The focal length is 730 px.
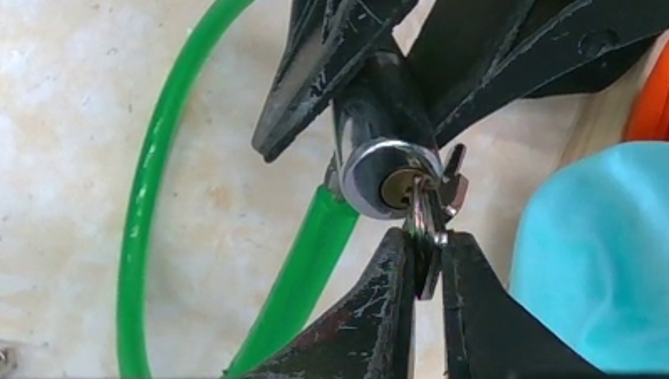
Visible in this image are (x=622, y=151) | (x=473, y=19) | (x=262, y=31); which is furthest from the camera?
(x=262, y=31)

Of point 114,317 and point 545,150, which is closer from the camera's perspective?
point 114,317

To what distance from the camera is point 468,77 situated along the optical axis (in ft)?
0.530

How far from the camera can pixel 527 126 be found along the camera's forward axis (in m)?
0.464

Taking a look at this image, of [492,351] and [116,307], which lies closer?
[492,351]

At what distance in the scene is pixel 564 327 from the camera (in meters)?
0.414

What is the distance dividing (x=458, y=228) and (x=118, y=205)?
0.641ft

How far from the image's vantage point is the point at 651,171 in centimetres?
35.2

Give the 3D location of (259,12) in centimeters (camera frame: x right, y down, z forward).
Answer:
(-3.9, -9.6, 39.8)

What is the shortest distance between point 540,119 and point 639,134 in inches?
2.89

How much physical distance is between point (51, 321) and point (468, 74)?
27.7 centimetres

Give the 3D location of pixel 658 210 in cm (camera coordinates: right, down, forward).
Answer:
(16.6, 1.1, 35.4)

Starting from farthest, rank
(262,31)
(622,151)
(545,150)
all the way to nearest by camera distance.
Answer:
(545,150)
(262,31)
(622,151)

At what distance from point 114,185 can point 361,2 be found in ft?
0.847

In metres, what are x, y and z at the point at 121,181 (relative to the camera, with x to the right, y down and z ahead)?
(-0.102, -0.004, 0.378)

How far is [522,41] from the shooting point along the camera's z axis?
15.0 centimetres

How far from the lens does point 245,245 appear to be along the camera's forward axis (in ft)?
1.316

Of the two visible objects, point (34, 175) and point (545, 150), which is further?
point (545, 150)

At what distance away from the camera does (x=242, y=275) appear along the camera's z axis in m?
0.402

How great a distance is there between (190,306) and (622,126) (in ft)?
0.896

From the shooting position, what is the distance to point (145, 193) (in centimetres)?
37.5

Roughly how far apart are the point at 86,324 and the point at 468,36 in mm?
273

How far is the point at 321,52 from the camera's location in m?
0.160
